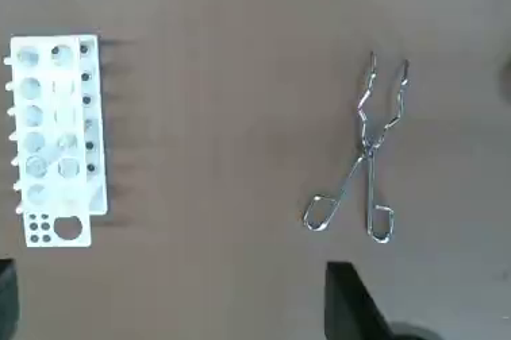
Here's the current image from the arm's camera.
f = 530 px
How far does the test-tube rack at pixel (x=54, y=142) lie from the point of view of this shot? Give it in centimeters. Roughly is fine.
About 54 centimeters

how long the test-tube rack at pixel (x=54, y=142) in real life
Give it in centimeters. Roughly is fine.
About 22 centimeters

